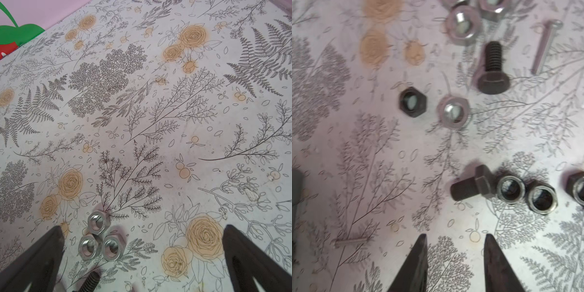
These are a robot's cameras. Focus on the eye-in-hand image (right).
(1) how far is the thin silver pin at (349, 241) in front of gripper along the direction its pointing
Measure in cm.
Solution: about 4.9 cm
(2) what's the in-plane offset to the thin silver pin at (349, 241) from the tool tip's line
Measure in cm.
Solution: left 10.0 cm and down 7.2 cm
(3) How far should the fingers shift up or down, in the wrist frame, to be in line with the silver screw at (544, 47) (cm)?
Solution: up 7.9 cm
(4) pointing line of jaws within 3 cm of the black bolt at (472, 187)
(Y/N)
Solution: Y
